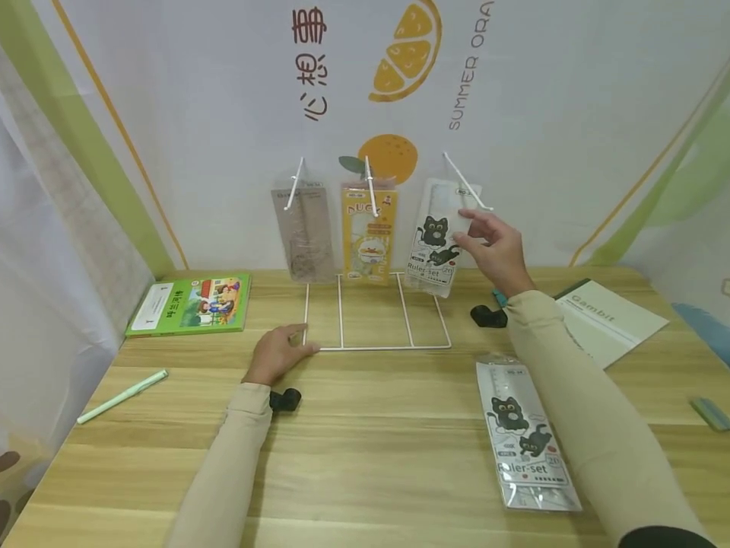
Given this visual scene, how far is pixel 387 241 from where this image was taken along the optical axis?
23.23 inches

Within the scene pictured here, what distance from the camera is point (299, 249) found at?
60.6 cm

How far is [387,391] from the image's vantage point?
564 millimetres

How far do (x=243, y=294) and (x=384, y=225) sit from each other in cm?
33.2

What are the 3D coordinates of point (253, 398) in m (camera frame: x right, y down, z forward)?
(-0.149, 0.185, 0.459)

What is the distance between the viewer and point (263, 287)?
738 millimetres

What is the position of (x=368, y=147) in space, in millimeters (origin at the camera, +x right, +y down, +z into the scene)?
(4, -224, 571)

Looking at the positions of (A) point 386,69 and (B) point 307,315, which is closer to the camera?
(A) point 386,69

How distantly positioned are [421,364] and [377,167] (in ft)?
1.203

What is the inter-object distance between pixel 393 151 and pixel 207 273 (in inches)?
18.80

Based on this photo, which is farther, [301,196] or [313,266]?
[313,266]

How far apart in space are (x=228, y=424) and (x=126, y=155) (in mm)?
450

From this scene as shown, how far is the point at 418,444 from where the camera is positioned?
1.655ft

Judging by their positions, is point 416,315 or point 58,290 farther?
point 416,315

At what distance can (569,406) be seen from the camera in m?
0.393

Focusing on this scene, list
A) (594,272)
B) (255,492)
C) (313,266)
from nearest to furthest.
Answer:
1. (255,492)
2. (313,266)
3. (594,272)

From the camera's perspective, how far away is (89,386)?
0.574m

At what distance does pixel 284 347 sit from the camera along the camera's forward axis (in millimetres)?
540

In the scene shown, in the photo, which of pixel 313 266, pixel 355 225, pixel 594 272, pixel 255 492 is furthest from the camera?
pixel 594 272

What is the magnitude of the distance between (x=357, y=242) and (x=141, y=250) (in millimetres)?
425

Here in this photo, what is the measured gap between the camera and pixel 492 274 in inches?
20.35

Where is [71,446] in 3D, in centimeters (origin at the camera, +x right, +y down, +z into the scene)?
(-41.9, 27.5, 45.9)

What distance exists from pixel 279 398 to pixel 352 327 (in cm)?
21.8
